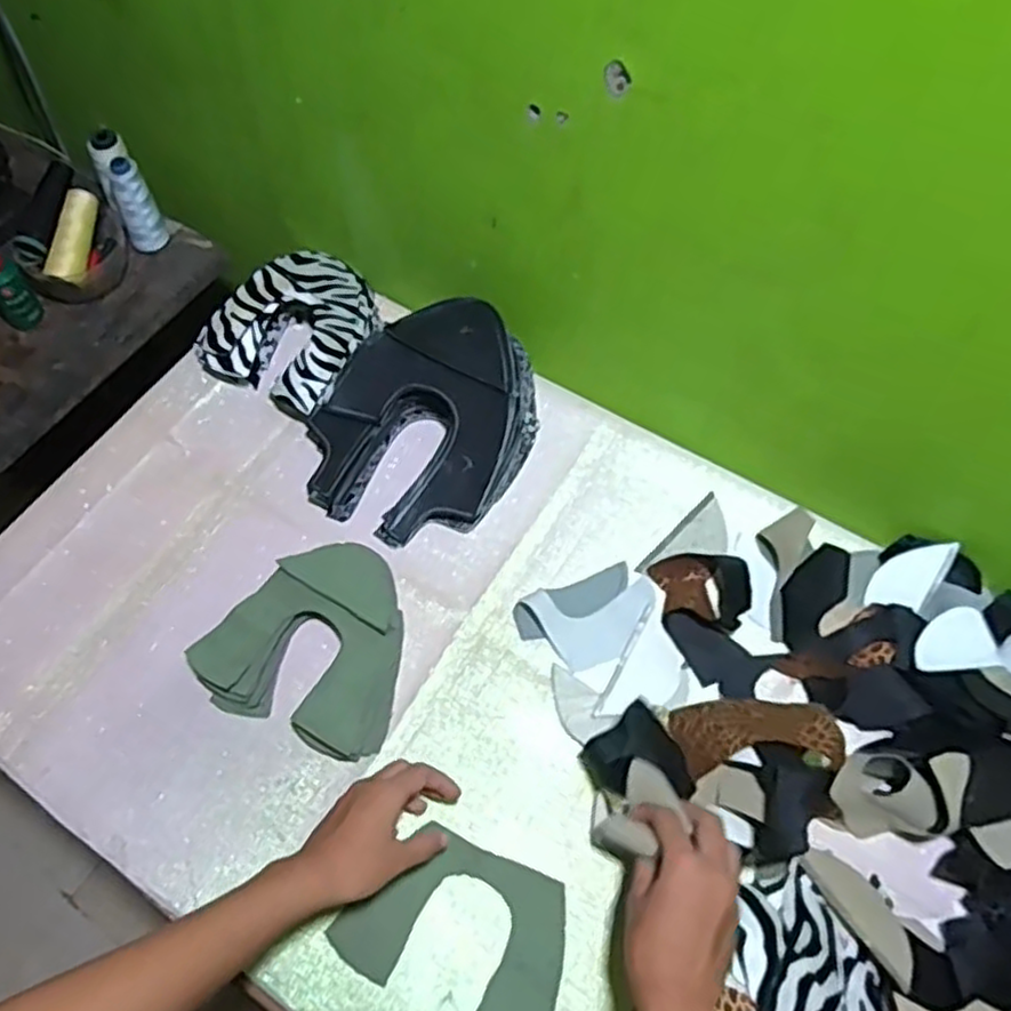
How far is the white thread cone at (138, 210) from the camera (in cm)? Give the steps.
Edge pixels: (115, 157), (157, 252)
Real size: about 12.0 cm
Size in the image = sqrt((157 - 115)^2 + (252 - 157)^2) = 104 px
Focal length: about 790 px
Depth = focal length * real size / size in the image = 790 * 12.0 / 104 = 91.2 cm
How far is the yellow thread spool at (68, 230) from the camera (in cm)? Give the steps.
Edge pixels: (89, 191), (61, 281)
Real size: about 10.7 cm
Size in the image = sqrt((89 - 61)^2 + (281 - 191)^2) = 94 px
Depth = focal length * real size / size in the image = 790 * 10.7 / 94 = 89.9 cm
